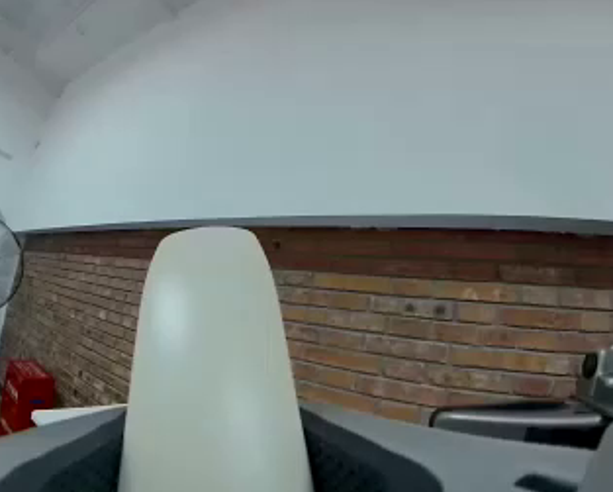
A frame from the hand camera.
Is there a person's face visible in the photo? No, there is no face in view.
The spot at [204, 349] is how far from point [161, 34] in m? 2.45 m
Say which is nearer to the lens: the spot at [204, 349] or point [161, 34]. the spot at [204, 349]
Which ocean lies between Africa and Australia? The Indian Ocean lies between Africa and Australia.
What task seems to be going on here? The photo doesn't make the task clear, but a smooth, pale, rounded object stands close to the camera, perhaps as part of the gripper or something being handled.
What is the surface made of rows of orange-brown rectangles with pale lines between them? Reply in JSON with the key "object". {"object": "brick wall"}
